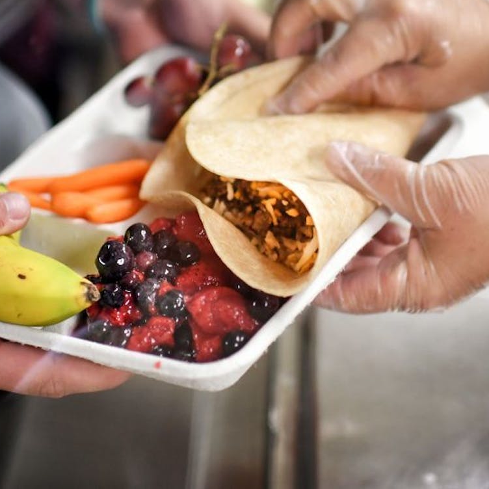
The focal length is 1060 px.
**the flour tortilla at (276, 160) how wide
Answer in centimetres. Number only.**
15.3

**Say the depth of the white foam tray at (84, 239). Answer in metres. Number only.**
0.567

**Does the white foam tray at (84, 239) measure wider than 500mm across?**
no

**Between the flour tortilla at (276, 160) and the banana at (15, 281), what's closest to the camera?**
banana

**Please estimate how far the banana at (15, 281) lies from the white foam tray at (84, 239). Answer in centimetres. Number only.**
7.5

